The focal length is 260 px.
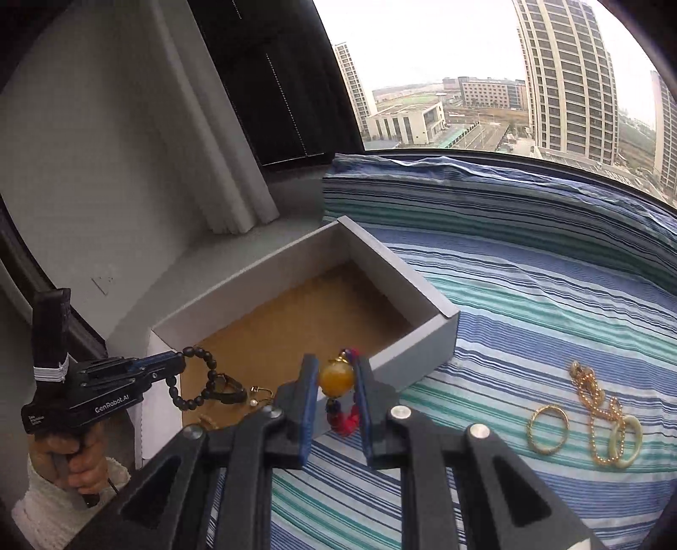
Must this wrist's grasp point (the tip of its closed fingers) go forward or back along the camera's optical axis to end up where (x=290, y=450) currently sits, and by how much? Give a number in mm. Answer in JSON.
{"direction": "back", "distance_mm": 62}

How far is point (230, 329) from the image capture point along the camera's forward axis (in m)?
0.52

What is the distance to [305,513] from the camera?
240 mm

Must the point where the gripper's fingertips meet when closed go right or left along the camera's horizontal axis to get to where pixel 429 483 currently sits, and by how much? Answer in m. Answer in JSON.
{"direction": "right", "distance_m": 0.022}

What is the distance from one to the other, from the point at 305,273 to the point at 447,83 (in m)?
0.59

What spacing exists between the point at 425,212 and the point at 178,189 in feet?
3.03

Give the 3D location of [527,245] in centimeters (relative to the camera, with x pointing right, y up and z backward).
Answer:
(40.8, 10.0, -43.5)

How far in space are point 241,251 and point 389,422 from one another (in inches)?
30.40

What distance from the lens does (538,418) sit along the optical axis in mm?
231

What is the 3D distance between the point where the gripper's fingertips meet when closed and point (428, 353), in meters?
0.21

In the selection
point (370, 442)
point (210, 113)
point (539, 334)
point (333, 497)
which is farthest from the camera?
point (210, 113)

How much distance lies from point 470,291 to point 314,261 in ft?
1.01

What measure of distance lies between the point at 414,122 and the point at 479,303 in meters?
0.51

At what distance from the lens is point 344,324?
1.453ft

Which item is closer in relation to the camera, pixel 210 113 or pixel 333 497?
pixel 333 497

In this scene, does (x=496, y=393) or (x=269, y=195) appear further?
(x=269, y=195)

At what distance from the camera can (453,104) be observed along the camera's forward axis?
1.550 ft

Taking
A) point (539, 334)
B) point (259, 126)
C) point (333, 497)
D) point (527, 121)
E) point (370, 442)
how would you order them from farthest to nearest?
point (259, 126), point (527, 121), point (539, 334), point (333, 497), point (370, 442)

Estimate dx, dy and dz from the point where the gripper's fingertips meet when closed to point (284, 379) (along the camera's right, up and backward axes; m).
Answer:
(-0.082, -0.104, -0.270)

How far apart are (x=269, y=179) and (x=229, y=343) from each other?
61.1 centimetres

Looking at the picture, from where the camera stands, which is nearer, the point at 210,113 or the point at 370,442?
the point at 370,442

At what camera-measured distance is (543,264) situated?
0.39m

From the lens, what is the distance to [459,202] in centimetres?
49.0

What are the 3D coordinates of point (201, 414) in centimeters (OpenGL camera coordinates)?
(-23.8, -21.8, -38.4)

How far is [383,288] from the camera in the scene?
0.45 meters

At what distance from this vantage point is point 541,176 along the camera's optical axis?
1.251ft

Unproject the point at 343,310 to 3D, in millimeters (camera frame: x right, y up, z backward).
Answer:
(16, -33, -467)
